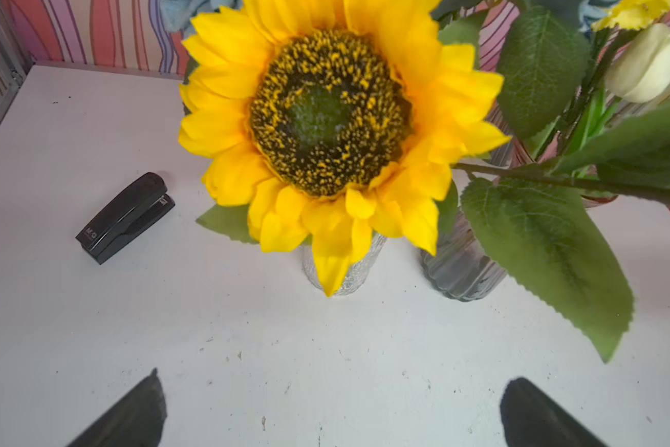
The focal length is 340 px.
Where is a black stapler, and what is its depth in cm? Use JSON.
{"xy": [142, 201], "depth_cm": 38.0}
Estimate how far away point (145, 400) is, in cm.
8.6
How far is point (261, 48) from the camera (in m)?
0.109
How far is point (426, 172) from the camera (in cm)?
9.6
